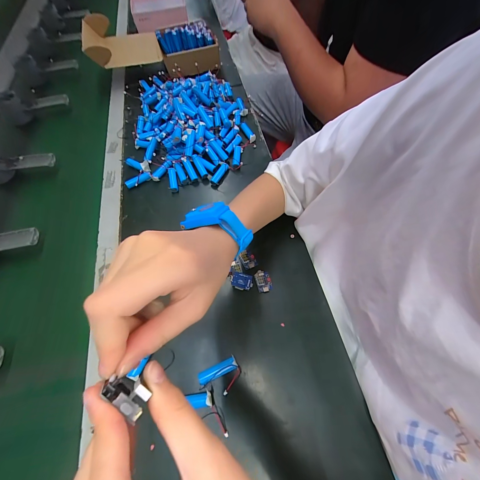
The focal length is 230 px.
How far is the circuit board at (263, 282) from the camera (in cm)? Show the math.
Edge pixels: (259, 269), (266, 292)
True span ~ 3.7 cm
Apparent span = sqrt((266 - 259)**2 + (292 - 269)**2) = 24 px
Depth = focal length * true span / apparent span = 230 * 3.7 / 24 = 35.5 cm
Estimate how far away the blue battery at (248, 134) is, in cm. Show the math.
Edge pixels: (241, 122), (254, 142)
True span ~ 5.2 cm
Apparent span = sqrt((254 - 241)**2 + (142 - 122)**2) = 24 px
Depth = focal length * true span / apparent span = 230 * 5.2 / 24 = 49.8 cm
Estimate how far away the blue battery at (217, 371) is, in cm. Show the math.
Edge pixels: (198, 381), (236, 361)
True span ~ 5.5 cm
Apparent span = sqrt((236 - 198)**2 + (381 - 361)**2) = 43 px
Depth = focal length * true span / apparent span = 230 * 5.5 / 43 = 29.4 cm
